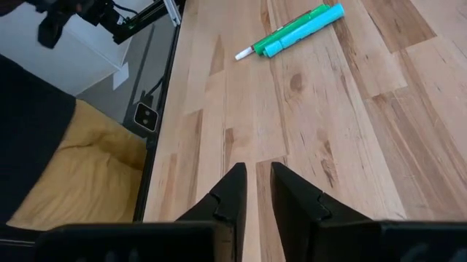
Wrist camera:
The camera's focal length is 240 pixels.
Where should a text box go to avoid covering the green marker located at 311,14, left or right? left
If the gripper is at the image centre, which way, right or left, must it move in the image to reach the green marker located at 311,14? right
